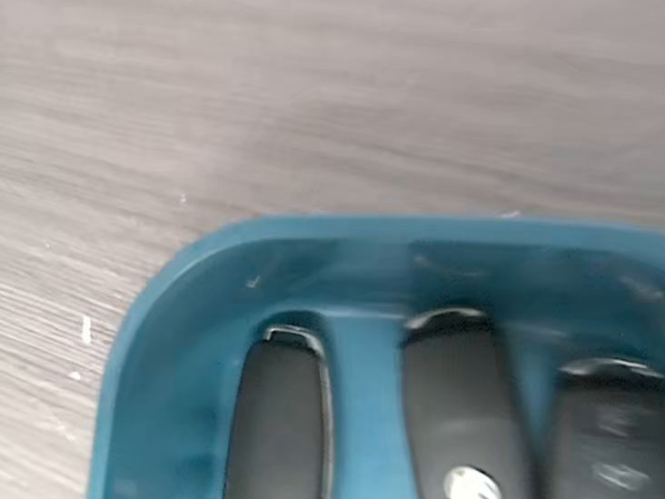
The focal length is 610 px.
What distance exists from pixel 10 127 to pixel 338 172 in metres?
0.158

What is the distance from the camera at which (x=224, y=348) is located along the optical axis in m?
0.200

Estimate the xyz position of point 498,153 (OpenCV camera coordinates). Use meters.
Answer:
(0.052, -0.028, 0.212)

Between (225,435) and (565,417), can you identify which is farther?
(225,435)

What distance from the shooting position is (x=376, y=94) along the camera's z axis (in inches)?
8.92

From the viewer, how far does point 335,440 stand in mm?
203

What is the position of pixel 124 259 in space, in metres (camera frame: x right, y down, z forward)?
(-0.087, 0.004, 0.244)

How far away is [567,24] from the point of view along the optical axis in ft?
0.700

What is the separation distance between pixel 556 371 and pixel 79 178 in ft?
0.651

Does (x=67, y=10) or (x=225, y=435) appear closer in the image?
(x=225, y=435)

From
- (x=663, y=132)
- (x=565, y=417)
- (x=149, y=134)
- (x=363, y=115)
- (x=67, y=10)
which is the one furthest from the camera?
(x=67, y=10)

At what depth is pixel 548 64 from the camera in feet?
0.698

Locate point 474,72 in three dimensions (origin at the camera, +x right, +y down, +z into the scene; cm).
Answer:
(4.6, -5.4, 21.9)

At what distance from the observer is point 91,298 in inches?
9.63

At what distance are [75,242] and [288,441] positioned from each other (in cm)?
12.9

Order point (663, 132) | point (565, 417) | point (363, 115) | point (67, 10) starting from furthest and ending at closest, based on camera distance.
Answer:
point (67, 10) → point (363, 115) → point (663, 132) → point (565, 417)

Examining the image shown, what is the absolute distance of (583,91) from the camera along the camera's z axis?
208 mm

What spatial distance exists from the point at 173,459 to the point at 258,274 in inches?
2.32

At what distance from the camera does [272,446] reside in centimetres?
18.8

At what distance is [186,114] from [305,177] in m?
0.058

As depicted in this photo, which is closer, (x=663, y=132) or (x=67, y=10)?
(x=663, y=132)

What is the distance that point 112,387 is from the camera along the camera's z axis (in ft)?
0.484

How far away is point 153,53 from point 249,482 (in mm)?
167
